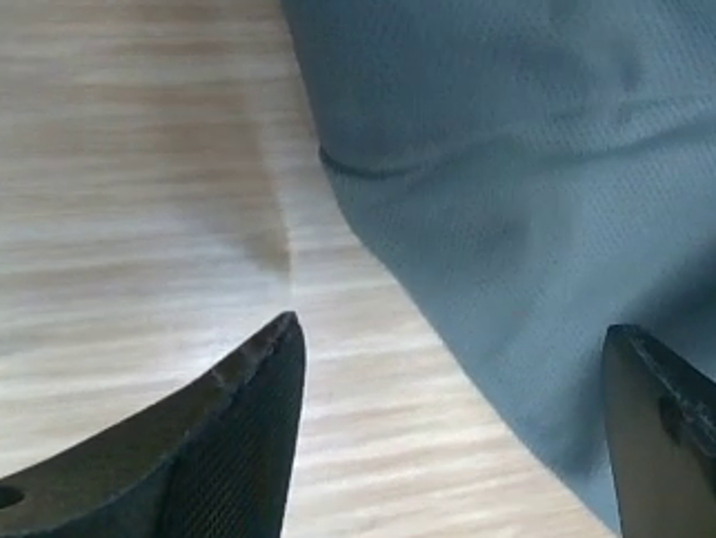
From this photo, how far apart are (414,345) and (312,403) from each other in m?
0.02

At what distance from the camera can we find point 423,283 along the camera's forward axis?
6.34 inches

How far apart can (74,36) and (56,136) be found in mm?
16

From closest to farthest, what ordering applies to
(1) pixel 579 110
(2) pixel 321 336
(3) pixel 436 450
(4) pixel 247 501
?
(4) pixel 247 501 → (1) pixel 579 110 → (2) pixel 321 336 → (3) pixel 436 450

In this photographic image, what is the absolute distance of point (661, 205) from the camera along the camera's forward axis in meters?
0.16

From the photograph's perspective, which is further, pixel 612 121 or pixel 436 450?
pixel 436 450

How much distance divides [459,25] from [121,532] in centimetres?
8.6

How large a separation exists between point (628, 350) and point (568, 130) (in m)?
0.04

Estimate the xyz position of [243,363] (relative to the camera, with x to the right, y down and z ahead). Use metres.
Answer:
(-0.016, 0.013, 0.128)

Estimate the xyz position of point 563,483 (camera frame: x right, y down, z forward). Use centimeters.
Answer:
(5.0, 5.2, 20.9)

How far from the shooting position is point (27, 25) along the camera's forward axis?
121mm

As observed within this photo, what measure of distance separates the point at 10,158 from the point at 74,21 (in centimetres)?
2.4

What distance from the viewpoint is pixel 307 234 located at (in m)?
0.15

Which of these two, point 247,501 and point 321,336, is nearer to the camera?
point 247,501

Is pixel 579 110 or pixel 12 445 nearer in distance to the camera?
pixel 579 110

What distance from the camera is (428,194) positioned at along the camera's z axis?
148 millimetres

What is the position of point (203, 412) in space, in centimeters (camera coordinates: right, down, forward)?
(-1.8, 1.7, 10.7)

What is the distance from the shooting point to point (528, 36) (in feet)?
0.43

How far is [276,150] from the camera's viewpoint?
141mm

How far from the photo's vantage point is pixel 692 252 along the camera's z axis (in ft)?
0.56

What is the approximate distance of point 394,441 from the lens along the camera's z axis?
0.645 feet

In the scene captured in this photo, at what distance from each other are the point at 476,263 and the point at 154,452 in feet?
0.26

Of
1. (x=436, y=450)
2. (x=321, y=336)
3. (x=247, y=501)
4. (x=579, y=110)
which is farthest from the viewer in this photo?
(x=436, y=450)
